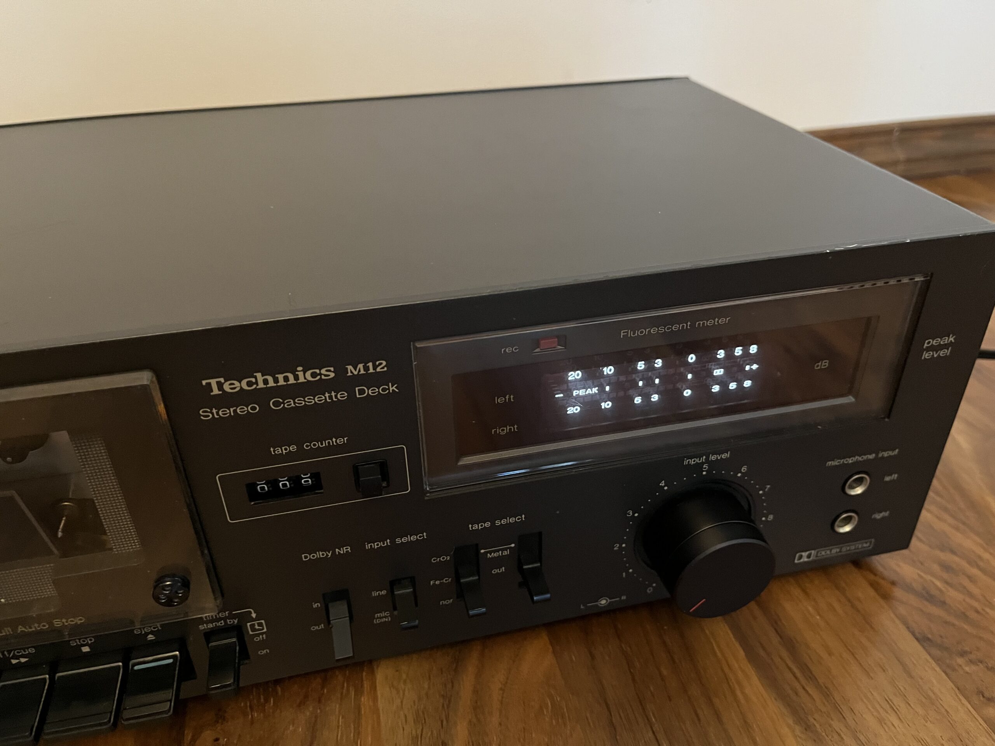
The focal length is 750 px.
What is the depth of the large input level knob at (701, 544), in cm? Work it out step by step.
Opposite edges: (680, 495), (735, 610)
True span ~ 3.6 cm
Span in the image = sqrt((735 - 680)**2 + (610 - 495)**2) = 127 px
Depth = focal length * true span / span in the image = 750 * 3.6 / 127 = 21.3 cm
